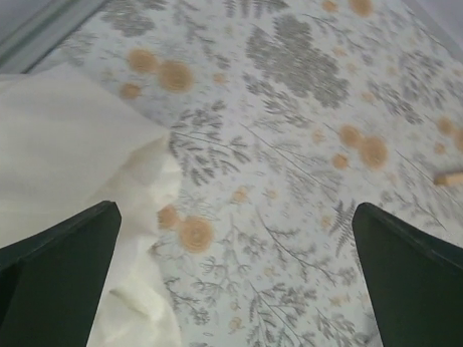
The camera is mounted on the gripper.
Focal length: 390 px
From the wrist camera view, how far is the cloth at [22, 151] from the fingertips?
23.9 cm
